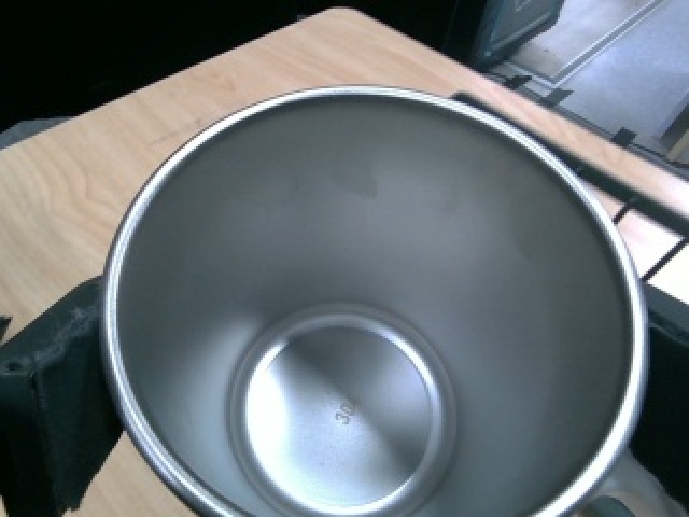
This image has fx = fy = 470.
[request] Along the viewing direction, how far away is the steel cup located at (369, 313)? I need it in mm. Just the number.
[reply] 113
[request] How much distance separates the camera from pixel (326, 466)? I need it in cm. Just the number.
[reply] 9.5
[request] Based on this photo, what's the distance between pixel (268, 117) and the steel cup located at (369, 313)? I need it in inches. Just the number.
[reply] 2.0
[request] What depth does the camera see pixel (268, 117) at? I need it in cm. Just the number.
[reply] 8.4
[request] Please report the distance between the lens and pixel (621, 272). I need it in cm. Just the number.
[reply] 7.3
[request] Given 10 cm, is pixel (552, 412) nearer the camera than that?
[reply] Yep
